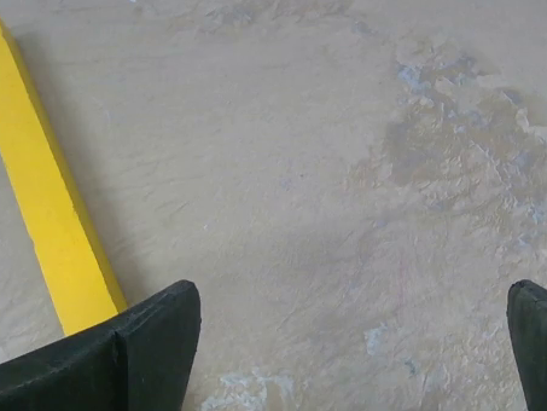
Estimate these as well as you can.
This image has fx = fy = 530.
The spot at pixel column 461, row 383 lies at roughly 182 mm from the camera.
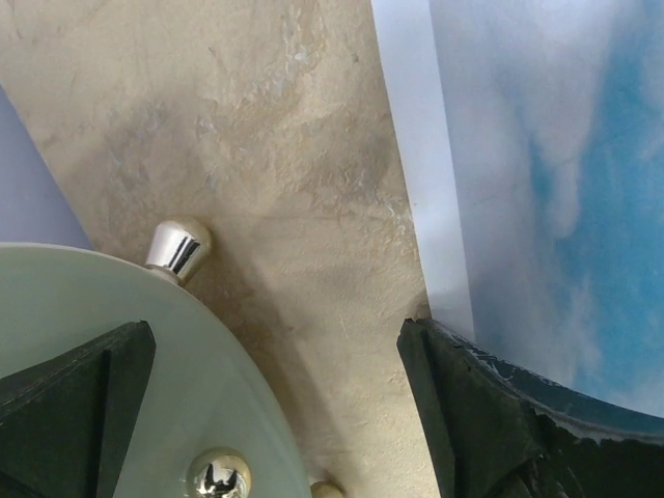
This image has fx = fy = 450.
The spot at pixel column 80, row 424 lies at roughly 96 mm from the camera.
